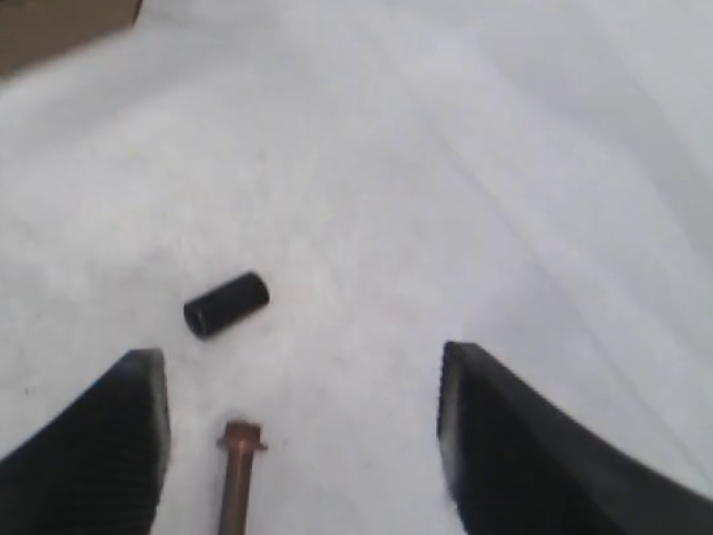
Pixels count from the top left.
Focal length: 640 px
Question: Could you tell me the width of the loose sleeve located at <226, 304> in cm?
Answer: 1.9 cm

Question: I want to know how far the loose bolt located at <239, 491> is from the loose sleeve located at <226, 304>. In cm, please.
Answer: 7.9 cm

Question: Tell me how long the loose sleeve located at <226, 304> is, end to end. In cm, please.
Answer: 4.3 cm

